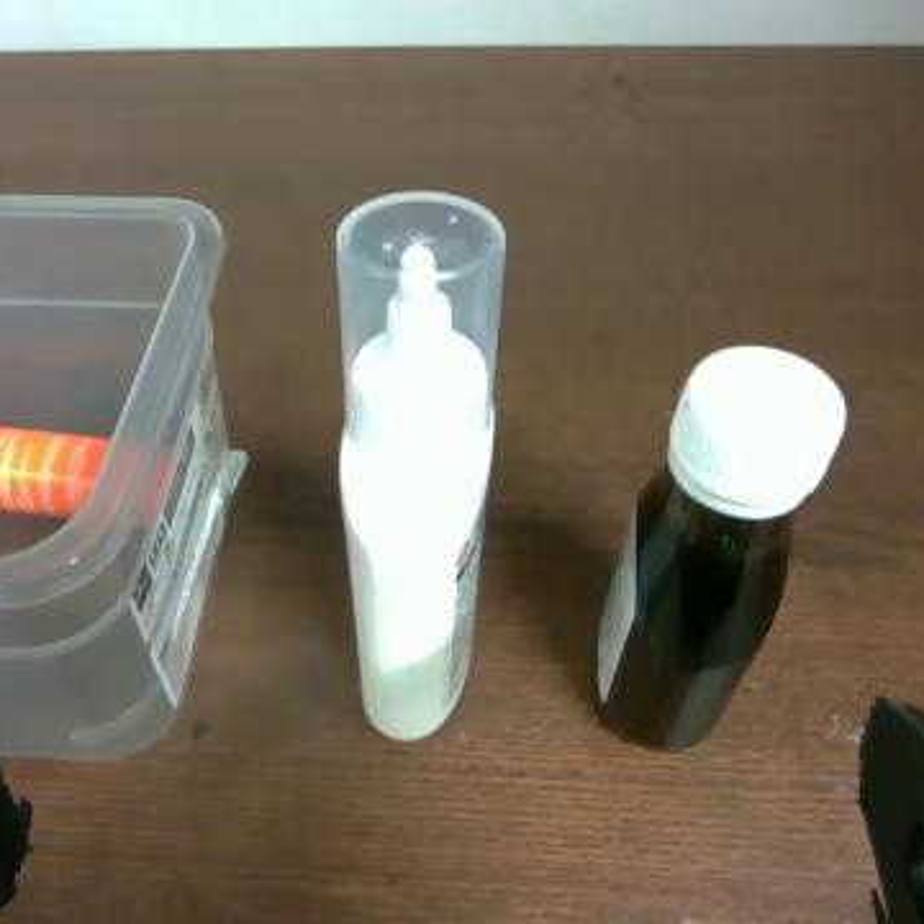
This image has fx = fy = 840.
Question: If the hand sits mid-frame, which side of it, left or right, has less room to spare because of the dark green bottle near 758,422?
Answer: Right

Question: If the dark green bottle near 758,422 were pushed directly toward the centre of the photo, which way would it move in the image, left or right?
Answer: Left

